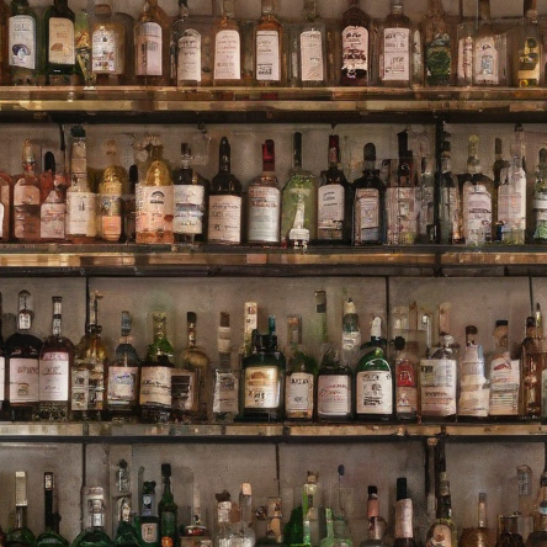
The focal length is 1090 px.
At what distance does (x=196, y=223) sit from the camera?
290cm

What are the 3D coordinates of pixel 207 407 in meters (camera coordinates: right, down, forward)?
(-0.18, 0.36, 2.99)

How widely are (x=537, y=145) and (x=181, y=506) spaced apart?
1426 millimetres

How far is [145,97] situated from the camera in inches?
110

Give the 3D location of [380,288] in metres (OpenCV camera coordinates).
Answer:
(0.30, 0.04, 3.07)

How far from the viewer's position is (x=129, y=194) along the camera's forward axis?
3044mm

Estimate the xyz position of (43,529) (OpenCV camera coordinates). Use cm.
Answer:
(-64, 71, 309)

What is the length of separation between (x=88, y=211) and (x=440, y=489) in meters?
1.19

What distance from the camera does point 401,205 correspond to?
2876 millimetres

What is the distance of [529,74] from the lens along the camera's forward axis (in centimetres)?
290

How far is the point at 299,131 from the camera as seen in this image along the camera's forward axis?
120 inches

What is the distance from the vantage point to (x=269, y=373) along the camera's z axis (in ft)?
9.42

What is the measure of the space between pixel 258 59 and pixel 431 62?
0.47m

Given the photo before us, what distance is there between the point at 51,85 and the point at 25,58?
0.10m

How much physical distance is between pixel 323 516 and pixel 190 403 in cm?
48

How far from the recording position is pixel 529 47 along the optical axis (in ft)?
9.50

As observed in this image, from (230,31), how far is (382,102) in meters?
0.45

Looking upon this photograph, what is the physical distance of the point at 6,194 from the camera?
2.99 meters
